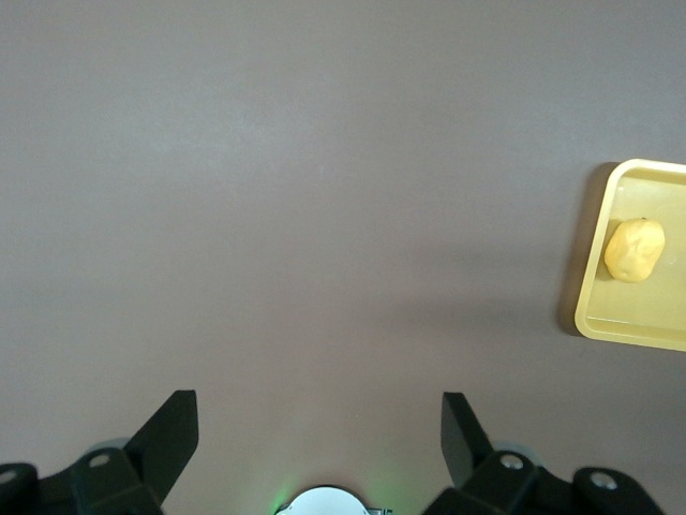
the potato seen at (636, 250) depth (from camera): 22.1 inches
object length the potato seen at (636, 250): 3.5 inches
